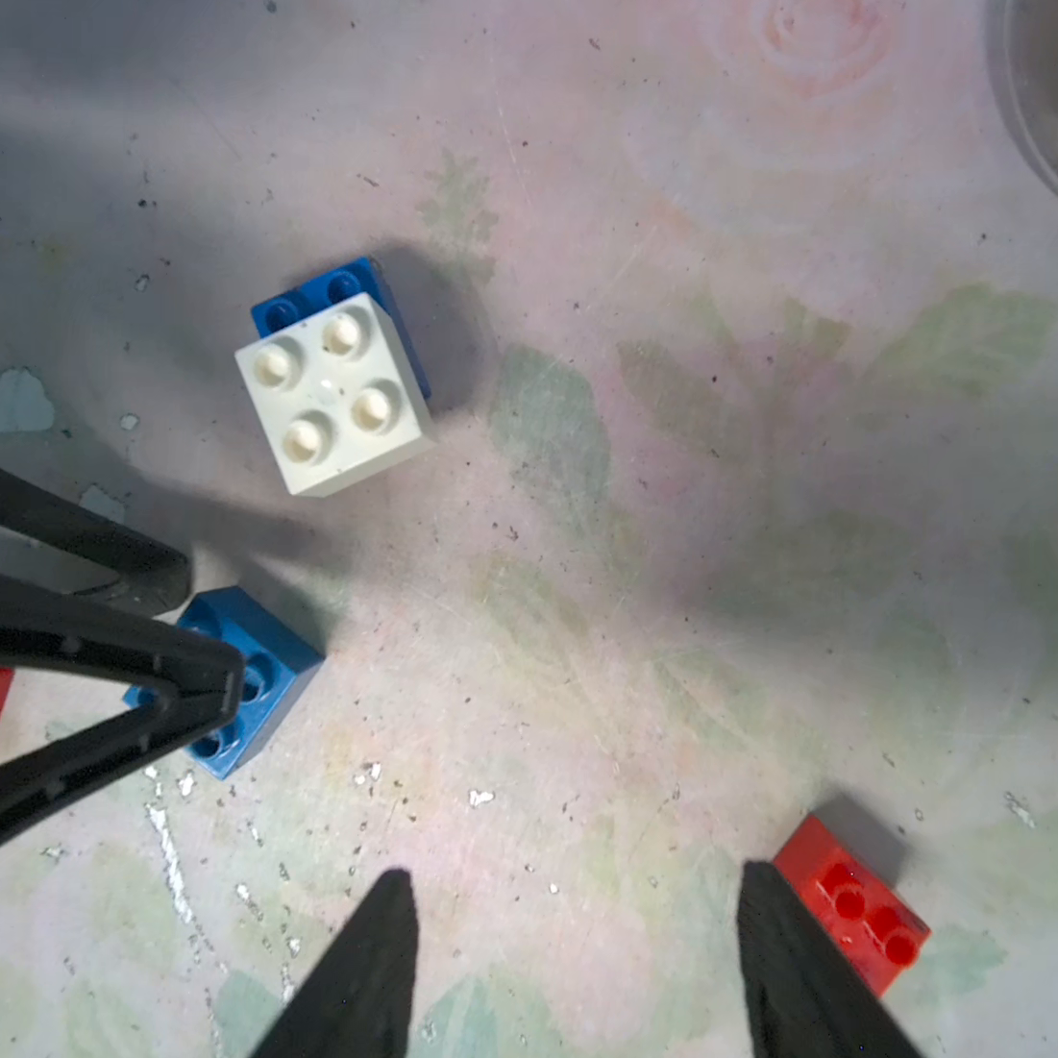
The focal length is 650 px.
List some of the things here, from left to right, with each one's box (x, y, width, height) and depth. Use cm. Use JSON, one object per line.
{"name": "white toy brick", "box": [234, 293, 201, 204], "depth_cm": 14.3}
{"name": "blue toy brick", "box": [251, 257, 180, 143], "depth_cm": 16.2}
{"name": "red toy brick", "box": [774, 816, 156, 180], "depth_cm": 16.3}

